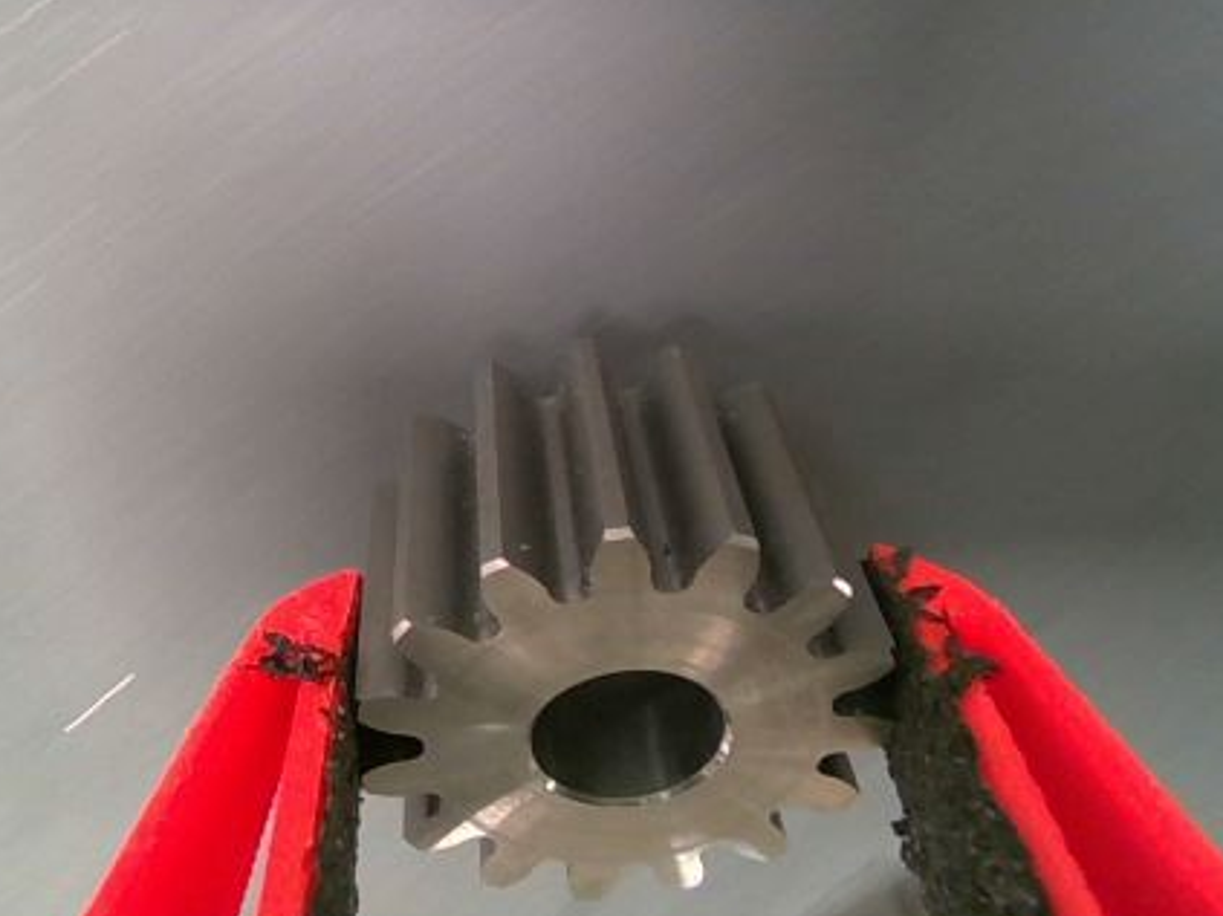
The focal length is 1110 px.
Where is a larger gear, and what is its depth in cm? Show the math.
Location: (614, 622)
Endpoints: (369, 604), (885, 638)
Size in the image = √((885 - 369)² + (638 - 604)²) = 517 px
Actual size ≈ 3.9 cm
Distance = focal length × actual size / size in the image = 1110 × 3.9 / 517 = 8.4 cm
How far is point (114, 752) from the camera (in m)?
0.129
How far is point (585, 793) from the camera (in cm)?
8.9
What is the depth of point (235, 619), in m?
0.121
